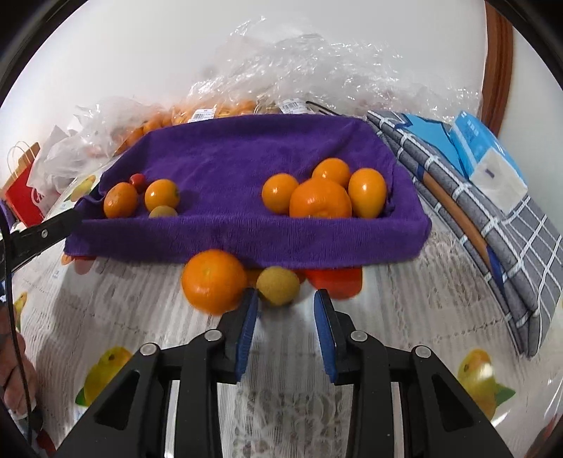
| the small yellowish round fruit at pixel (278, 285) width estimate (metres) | 0.025 |
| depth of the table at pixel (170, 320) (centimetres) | 12.2 |
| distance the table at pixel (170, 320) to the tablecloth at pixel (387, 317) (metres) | 0.141 |
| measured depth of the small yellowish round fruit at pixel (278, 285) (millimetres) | 116 |
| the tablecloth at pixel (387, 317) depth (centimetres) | 12.1 |
